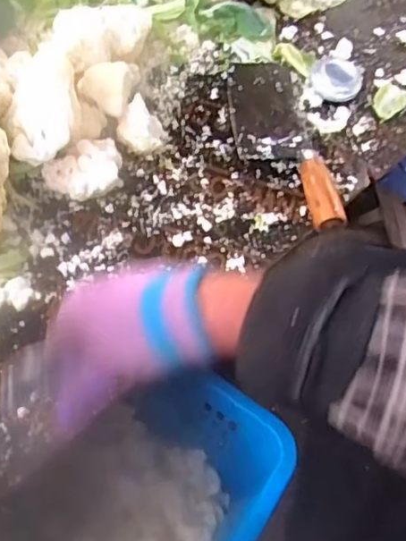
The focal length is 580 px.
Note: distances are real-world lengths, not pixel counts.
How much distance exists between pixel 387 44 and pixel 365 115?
176 mm

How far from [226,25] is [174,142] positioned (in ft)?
0.72

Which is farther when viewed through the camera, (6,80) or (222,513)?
(222,513)

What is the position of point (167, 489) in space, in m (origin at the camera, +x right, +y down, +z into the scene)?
(-0.046, 0.276, 0.729)

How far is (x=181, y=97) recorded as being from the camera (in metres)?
0.71

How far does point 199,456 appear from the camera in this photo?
753 mm

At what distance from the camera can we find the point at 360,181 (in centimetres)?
67.9

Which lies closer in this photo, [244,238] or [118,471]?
[244,238]

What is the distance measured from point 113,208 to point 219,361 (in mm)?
300

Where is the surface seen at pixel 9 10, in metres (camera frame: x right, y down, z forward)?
(-0.242, -0.325, 0.694)

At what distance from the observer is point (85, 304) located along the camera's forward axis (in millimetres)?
370

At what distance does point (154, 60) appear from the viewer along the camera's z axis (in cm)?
73.6

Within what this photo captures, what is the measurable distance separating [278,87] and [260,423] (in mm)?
411

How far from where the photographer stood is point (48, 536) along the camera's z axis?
2.110 feet

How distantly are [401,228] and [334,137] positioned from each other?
276mm

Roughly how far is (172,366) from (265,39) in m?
0.57

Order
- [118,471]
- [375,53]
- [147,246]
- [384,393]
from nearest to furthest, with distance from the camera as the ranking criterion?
[384,393] → [147,246] → [118,471] → [375,53]

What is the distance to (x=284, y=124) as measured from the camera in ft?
2.29

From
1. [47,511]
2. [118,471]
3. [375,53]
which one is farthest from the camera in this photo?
[375,53]

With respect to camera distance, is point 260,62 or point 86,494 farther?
point 260,62

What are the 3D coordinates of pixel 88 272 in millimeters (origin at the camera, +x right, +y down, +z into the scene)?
(-112, 2, 556)

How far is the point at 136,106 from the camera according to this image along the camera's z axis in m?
0.62

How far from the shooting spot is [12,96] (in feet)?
1.99
